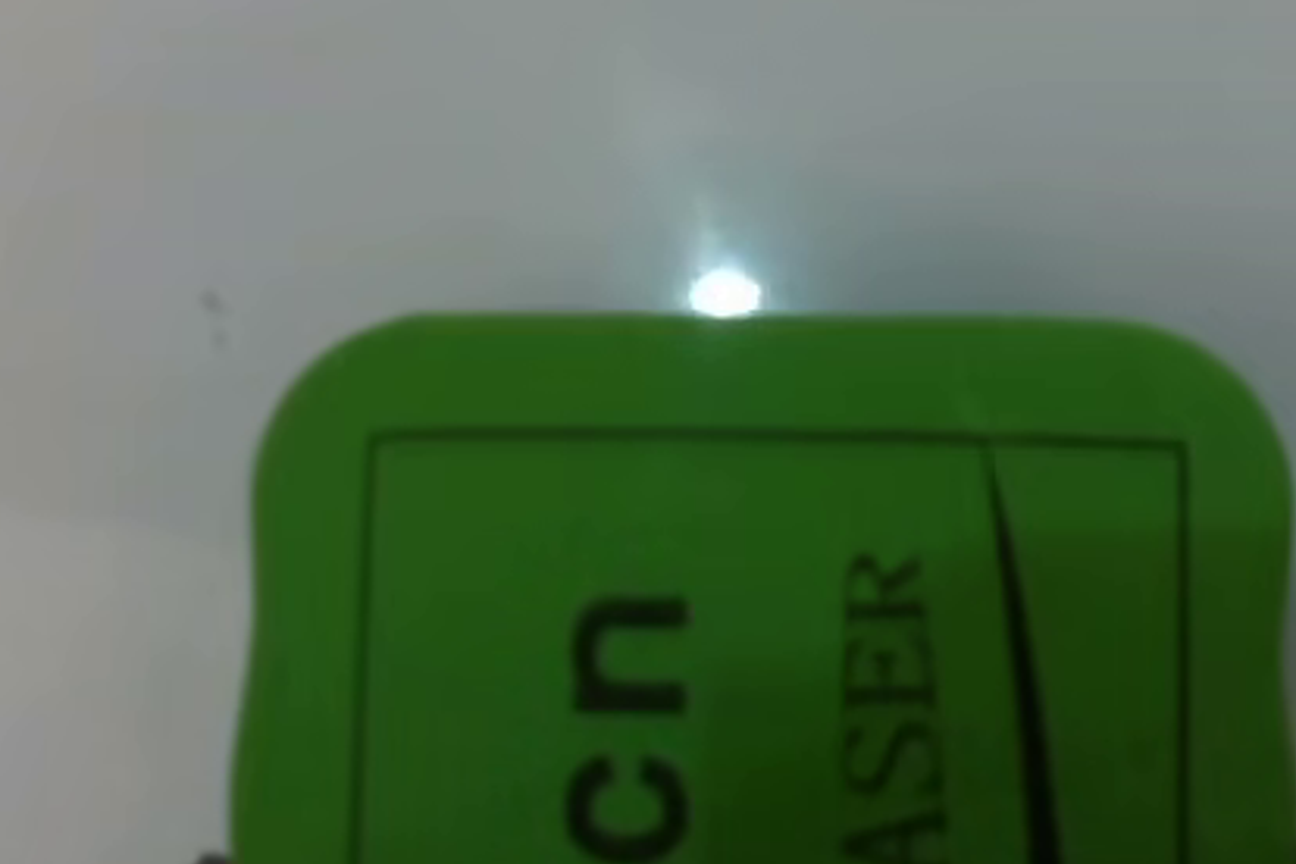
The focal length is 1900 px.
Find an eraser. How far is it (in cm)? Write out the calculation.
Pixel: (768, 762)
Edge pixels: (236, 763), (1291, 763)
Apparent size = 1291 - 236 = 1055 px
True size ≈ 5.3 cm
Depth = focal length * true size / apparent size = 1900 * 5.3 / 1055 = 9.5 cm
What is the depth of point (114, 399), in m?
0.155
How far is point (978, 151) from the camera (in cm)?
15.0
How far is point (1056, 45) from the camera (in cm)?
15.0
